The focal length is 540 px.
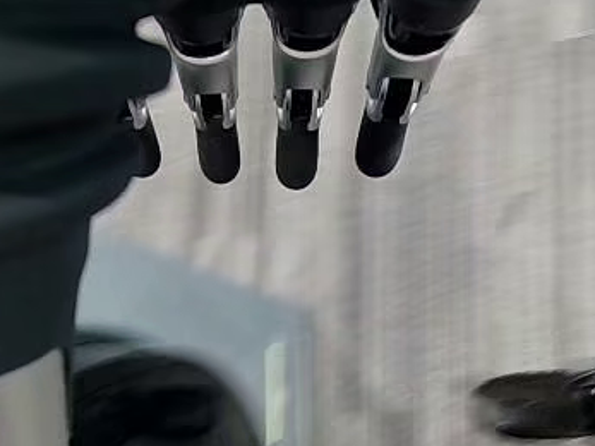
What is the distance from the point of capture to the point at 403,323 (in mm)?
612

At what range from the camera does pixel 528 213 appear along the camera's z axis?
2.037 feet

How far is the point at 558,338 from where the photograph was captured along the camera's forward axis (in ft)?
1.897

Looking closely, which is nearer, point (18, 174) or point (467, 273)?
point (18, 174)

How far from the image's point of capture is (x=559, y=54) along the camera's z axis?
0.662 metres

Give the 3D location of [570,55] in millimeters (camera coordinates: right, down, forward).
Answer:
(294, -176, 659)

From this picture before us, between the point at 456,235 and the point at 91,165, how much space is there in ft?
1.967

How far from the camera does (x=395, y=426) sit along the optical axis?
0.584 meters

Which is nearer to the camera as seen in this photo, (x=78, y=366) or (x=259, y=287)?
(x=78, y=366)

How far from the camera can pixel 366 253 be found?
2.104ft

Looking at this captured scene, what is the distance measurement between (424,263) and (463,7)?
0.542 meters

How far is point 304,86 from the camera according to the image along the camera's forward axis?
0.552 ft

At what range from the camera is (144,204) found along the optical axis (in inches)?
28.45

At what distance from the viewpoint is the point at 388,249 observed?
638mm

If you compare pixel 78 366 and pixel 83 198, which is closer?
pixel 83 198

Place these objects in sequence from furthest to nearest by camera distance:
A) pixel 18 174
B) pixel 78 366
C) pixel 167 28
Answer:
pixel 78 366 → pixel 167 28 → pixel 18 174

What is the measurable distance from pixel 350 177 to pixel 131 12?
2.009ft

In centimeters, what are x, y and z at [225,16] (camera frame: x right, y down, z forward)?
(-1.5, -4.0, 11.6)

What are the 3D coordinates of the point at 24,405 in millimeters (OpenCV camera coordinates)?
(-35, 23, 64)

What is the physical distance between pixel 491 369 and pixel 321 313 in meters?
0.193

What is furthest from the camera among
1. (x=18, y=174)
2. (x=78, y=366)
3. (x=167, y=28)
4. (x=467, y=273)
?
(x=467, y=273)

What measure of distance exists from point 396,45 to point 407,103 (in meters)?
0.026
